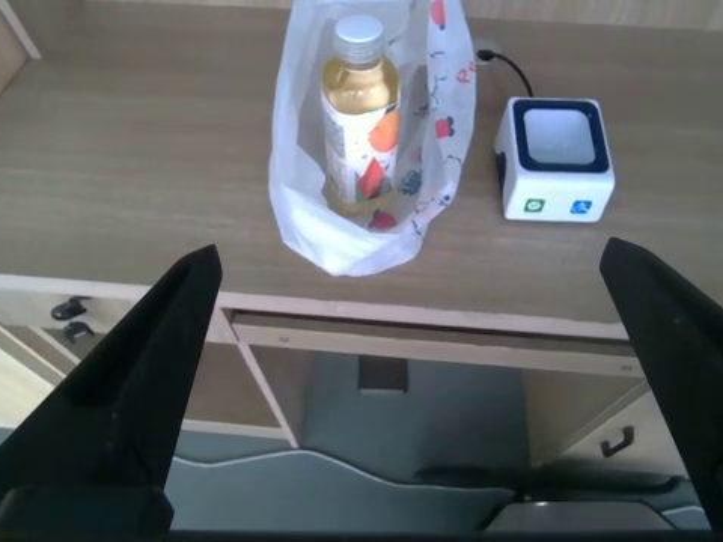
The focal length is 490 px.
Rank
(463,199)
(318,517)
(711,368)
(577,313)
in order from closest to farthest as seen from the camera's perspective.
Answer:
(711,368), (577,313), (463,199), (318,517)

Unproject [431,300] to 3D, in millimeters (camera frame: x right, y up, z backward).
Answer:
(63, -27, -453)

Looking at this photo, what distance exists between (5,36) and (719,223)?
841 mm

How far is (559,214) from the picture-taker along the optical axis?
49.3 cm

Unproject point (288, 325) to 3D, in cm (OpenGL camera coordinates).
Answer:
(-8.0, -6.1, -54.8)

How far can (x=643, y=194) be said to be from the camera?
530 millimetres

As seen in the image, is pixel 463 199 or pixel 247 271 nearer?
pixel 247 271

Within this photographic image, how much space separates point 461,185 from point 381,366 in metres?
0.72

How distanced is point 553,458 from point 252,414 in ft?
1.91

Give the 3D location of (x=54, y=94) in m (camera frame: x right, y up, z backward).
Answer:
(-0.376, 0.217, -0.617)

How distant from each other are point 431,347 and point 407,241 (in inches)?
6.31

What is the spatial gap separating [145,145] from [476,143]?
37.4 cm

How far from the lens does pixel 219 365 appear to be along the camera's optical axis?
1056 millimetres

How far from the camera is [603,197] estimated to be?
47.6 centimetres

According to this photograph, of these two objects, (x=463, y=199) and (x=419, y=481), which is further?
(x=419, y=481)

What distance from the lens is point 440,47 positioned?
515 millimetres

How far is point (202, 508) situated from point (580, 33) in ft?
3.52

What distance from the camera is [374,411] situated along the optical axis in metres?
1.12

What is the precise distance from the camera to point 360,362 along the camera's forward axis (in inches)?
46.78

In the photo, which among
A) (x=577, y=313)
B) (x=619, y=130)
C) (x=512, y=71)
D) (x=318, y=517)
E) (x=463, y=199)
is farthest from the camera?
(x=318, y=517)

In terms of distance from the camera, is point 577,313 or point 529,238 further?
point 529,238

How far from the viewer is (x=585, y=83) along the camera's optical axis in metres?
0.63

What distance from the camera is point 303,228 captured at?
1.319 ft
